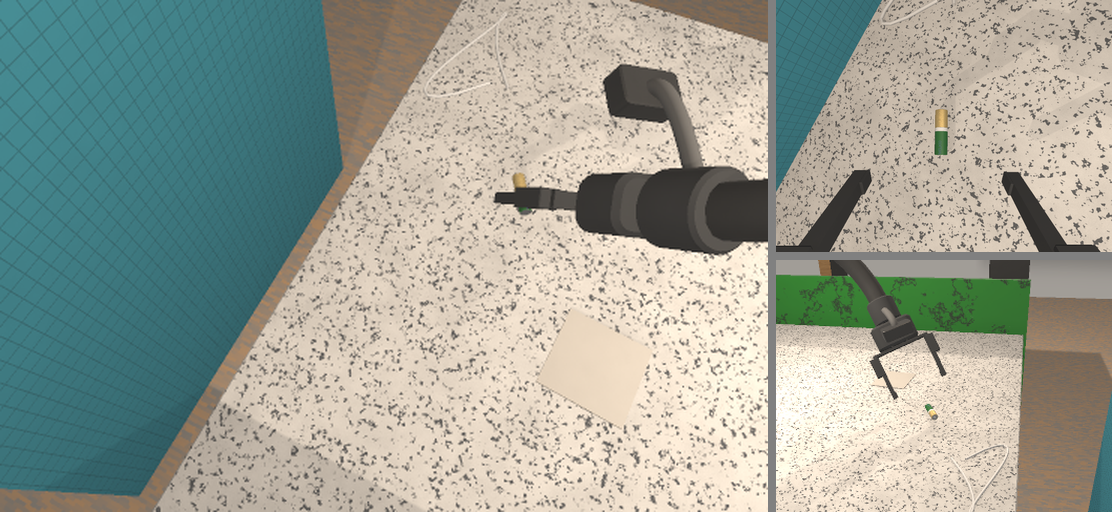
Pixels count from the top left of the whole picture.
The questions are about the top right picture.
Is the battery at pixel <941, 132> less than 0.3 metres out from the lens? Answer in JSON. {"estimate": true}
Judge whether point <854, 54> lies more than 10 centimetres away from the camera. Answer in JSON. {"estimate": true}
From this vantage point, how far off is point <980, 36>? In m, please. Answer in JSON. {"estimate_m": 0.191}
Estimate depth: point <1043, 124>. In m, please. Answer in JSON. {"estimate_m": 0.159}
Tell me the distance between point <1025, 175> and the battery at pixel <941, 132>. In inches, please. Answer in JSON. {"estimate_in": 3.7}
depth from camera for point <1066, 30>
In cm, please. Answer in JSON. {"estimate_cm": 16.5}
